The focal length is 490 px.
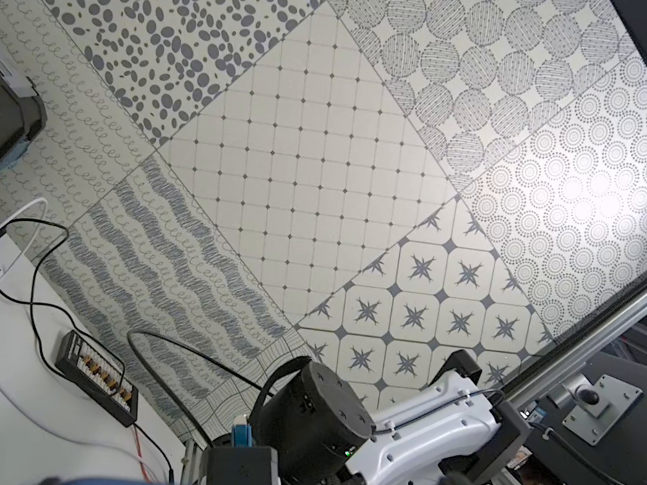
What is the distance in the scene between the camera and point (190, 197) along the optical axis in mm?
728

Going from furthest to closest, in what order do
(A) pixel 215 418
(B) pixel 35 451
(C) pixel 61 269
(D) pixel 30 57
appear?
(A) pixel 215 418 > (C) pixel 61 269 > (D) pixel 30 57 > (B) pixel 35 451

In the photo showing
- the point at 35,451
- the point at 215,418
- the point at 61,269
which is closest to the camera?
the point at 35,451

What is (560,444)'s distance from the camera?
0.850 meters

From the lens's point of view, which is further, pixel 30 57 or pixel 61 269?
pixel 61 269

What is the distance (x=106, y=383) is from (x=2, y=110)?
1.159 ft

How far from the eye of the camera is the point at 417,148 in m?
0.772

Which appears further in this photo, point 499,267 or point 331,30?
point 499,267

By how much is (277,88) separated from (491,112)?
1.075ft

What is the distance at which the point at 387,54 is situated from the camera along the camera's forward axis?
73.7cm

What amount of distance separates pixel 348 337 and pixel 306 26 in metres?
0.460

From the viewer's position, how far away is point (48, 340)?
59.2 centimetres

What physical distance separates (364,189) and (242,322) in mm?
277

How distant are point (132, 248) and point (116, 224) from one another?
4.3 centimetres

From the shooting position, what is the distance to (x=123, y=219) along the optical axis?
0.718m

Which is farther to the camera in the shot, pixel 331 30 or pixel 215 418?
pixel 215 418

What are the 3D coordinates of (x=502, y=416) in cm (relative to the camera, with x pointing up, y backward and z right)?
(-16.2, -52.3, 17.2)

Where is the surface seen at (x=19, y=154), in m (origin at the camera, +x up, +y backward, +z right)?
(0.109, -0.585, -0.401)

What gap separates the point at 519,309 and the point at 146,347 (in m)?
0.614

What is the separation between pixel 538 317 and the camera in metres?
0.870

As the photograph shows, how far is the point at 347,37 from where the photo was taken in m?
0.723

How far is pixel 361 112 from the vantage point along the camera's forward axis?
2.447 feet

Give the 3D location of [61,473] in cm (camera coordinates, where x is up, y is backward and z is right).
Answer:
(-22.6, -47.9, -27.6)
